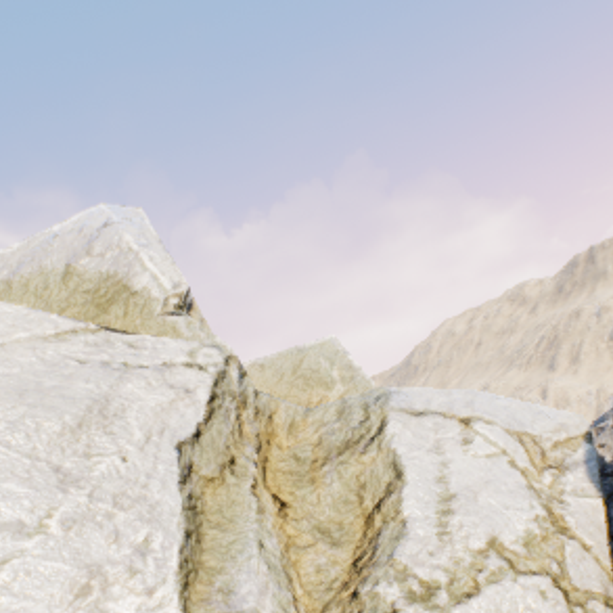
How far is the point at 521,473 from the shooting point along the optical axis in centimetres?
835

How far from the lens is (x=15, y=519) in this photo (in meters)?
5.31

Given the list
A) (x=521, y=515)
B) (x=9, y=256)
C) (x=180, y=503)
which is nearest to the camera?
(x=180, y=503)

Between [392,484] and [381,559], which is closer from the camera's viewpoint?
[381,559]

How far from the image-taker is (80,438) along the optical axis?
6.46 metres

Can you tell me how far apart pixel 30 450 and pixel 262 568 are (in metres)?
2.46

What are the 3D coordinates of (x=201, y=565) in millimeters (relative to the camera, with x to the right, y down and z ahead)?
(-989, 2461, 5965)

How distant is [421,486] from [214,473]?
240 cm

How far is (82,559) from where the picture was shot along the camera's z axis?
518cm

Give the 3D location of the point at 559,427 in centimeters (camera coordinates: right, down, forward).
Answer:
(368, 183, 966)

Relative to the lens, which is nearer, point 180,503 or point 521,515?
point 180,503

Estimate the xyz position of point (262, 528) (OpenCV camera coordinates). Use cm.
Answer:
(-48, 240, 686)

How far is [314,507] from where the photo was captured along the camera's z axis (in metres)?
7.94

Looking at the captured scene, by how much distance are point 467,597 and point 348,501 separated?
1.96 metres

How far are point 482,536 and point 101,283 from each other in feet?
20.4

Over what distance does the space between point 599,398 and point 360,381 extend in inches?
2631

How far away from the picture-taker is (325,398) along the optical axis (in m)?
14.8

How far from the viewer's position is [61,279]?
9913 millimetres

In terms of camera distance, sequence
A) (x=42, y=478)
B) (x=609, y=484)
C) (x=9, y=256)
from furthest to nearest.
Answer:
(x=9, y=256) > (x=609, y=484) > (x=42, y=478)

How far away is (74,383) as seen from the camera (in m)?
7.17

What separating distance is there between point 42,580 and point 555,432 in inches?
288

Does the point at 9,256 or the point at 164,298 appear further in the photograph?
the point at 9,256

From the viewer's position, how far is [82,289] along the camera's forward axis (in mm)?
9721
